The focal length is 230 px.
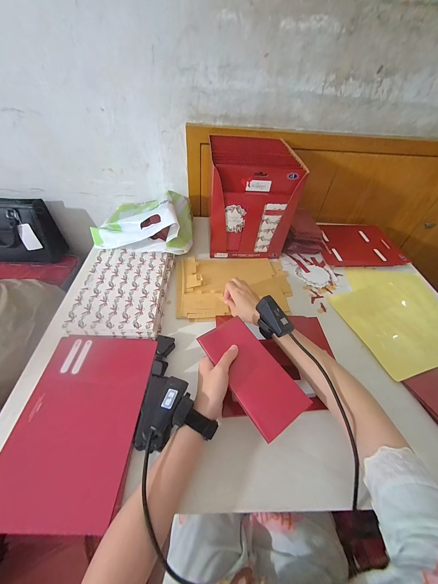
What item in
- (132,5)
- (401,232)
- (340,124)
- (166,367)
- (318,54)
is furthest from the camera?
(401,232)

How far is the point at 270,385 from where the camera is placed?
34.1cm

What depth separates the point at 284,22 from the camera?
0.500 metres

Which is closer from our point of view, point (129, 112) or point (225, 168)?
point (225, 168)

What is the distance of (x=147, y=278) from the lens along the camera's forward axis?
1.747 feet

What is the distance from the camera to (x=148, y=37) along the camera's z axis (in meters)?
0.508

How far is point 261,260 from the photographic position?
63.8 cm

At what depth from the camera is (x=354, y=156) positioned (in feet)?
2.245

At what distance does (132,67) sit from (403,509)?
35.82 inches

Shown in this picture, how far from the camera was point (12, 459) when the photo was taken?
31.4 centimetres

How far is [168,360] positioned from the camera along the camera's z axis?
0.434 m

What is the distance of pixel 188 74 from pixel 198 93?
0.139 feet

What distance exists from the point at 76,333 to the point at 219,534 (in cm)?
43.0

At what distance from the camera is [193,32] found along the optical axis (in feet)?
1.666

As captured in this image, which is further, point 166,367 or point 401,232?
point 401,232

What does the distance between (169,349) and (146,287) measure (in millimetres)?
159

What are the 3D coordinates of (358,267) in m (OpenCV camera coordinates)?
(0.405, -0.071, 0.657)

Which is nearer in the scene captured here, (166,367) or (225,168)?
(166,367)

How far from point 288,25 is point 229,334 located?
0.690 metres

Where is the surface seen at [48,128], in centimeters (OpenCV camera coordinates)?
(-47.3, -45.5, 62.8)

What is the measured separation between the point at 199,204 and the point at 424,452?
0.794 m

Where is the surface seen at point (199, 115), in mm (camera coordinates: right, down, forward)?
(-52, -480, 615)

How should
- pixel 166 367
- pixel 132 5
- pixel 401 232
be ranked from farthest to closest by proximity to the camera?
pixel 401 232, pixel 132 5, pixel 166 367
